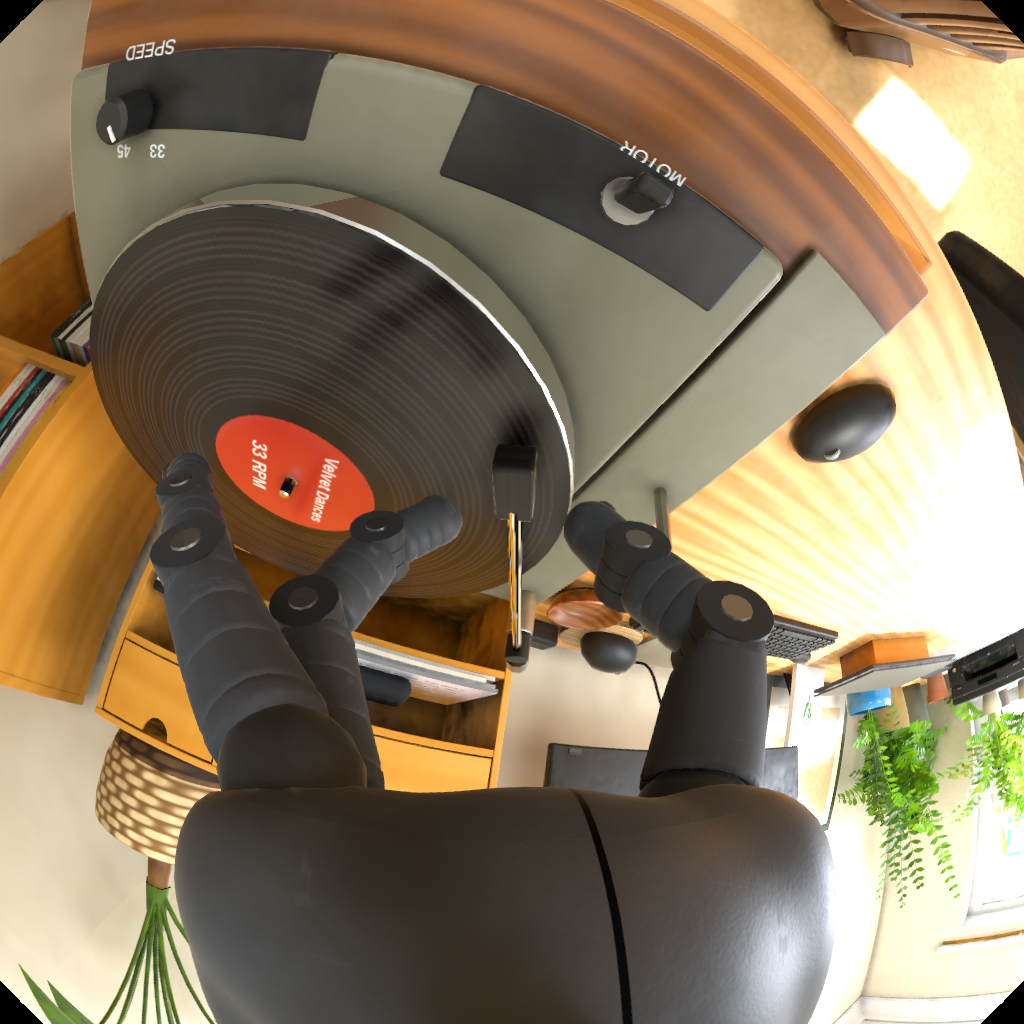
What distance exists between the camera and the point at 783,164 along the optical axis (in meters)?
0.088

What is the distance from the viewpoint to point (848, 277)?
0.375 ft

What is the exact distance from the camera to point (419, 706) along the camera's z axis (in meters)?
0.628

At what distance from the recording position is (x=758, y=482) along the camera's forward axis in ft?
1.126

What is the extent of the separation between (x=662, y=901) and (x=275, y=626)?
0.061m

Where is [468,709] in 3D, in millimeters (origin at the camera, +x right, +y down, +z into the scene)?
(-61, 278, 542)

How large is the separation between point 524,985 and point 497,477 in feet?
0.483

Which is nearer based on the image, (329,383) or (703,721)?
(703,721)

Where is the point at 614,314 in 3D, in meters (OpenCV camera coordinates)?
(0.039, -0.074, 0.142)

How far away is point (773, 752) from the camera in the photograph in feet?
2.088

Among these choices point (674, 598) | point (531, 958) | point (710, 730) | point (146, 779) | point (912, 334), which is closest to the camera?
point (531, 958)

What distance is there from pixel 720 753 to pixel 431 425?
14.7 cm

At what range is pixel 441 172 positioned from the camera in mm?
103

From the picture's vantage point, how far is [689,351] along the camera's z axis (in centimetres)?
14.9

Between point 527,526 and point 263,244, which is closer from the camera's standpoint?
point 263,244

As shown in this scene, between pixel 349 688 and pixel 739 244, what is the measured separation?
0.557ft

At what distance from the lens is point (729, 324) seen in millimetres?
135

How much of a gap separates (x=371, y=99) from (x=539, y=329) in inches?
4.27

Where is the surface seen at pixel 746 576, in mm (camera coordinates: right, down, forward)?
(309, 85, 488)

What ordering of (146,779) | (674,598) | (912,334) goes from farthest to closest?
(146,779)
(912,334)
(674,598)

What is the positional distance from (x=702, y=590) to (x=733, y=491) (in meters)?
0.315

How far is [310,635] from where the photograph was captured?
0.249 feet

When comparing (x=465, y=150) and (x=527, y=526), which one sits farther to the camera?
(x=527, y=526)
